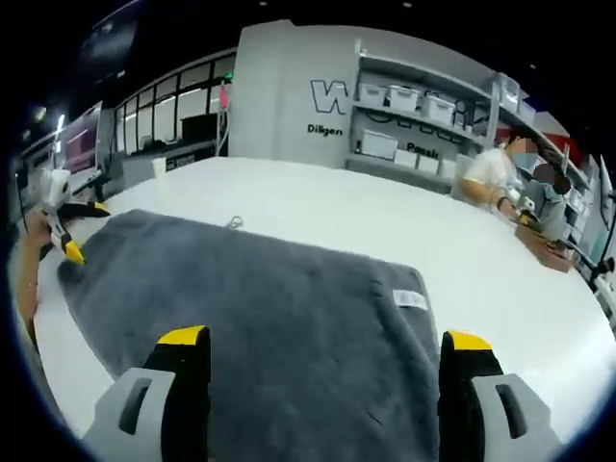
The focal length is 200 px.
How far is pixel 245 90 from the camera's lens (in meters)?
2.062

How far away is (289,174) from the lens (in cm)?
76.5

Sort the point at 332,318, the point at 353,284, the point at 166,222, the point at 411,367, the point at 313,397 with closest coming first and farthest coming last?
the point at 313,397
the point at 411,367
the point at 332,318
the point at 353,284
the point at 166,222

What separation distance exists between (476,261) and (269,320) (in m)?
0.461

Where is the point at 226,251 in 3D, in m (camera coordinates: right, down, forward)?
(-0.149, 0.019, 0.304)

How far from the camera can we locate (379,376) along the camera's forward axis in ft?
0.528

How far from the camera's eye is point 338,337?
201mm

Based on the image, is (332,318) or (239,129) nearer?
(332,318)

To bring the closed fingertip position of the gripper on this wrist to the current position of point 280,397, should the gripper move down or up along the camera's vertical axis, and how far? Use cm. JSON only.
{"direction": "down", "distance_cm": 8.2}

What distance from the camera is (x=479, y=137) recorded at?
5.680 ft

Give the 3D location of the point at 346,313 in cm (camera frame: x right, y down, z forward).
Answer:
(3.1, 8.8, 23.0)

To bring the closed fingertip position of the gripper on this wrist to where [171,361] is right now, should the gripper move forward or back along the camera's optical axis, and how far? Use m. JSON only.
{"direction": "back", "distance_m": 0.070}

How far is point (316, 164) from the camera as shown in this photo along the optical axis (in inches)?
102.37

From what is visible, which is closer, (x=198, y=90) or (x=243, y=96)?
(x=243, y=96)

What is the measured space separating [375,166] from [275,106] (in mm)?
1533

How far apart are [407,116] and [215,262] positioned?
2098 mm

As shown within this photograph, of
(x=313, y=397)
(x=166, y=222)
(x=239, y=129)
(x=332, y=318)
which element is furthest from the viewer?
(x=239, y=129)

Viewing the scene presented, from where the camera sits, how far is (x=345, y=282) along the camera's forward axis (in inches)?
10.90

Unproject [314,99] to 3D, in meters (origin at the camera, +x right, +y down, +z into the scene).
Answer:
(-0.069, -1.808, 2.179)

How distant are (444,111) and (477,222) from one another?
1559mm

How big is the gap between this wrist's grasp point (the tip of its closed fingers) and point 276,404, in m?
0.099

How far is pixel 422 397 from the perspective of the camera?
0.135 metres

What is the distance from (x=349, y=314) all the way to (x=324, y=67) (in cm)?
284.7

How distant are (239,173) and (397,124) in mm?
2239

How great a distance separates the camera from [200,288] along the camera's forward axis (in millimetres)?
230

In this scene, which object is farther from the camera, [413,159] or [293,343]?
[413,159]

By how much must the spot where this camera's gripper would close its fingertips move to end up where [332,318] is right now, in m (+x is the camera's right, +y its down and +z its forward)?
(0.004, 0.035, 0.095)
